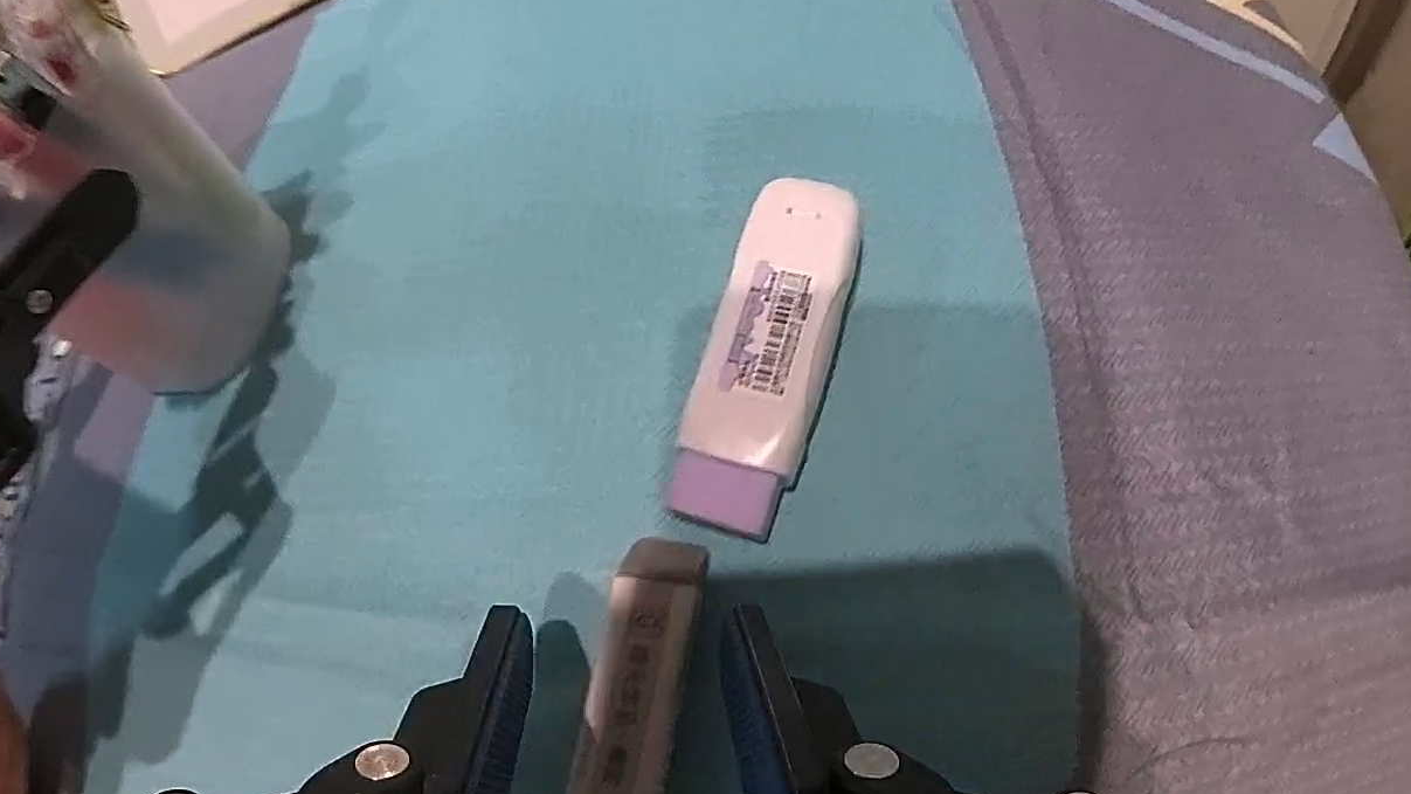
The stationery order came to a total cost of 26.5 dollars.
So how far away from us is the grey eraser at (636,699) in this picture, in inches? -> approx. 5 in
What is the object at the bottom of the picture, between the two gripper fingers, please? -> A greyish, bar-shaped object with dark printed markings
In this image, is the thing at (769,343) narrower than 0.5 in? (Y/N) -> N
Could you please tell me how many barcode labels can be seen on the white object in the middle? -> There is one barcode label on it.
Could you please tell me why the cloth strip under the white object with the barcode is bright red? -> The cloth strip under it is actually blue-green, not red.
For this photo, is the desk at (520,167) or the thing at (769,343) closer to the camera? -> the thing at (769,343)
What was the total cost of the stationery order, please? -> 26.5 dollars
